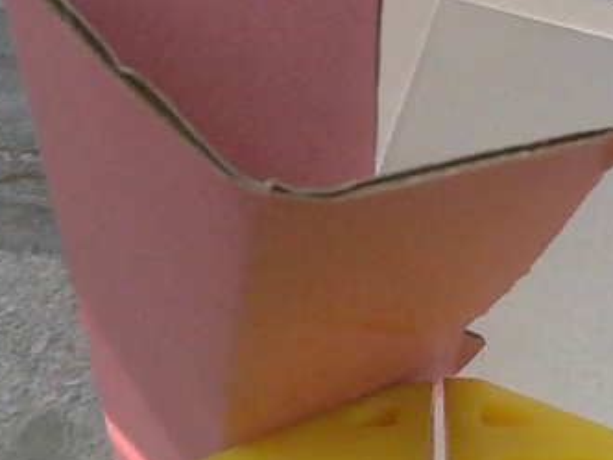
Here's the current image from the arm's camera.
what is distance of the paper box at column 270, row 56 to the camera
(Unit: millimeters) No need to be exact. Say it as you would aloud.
fifty-three millimetres
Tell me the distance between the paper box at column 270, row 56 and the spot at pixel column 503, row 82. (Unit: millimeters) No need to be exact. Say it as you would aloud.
two hundred seven millimetres
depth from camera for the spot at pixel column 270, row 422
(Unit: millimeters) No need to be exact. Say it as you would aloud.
eighty millimetres
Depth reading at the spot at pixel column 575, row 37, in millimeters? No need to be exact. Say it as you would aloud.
two hundred sixty-two millimetres
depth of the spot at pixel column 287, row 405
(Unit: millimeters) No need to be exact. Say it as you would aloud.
seventy-nine millimetres
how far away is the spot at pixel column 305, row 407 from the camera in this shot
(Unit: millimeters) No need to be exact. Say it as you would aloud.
eighty millimetres
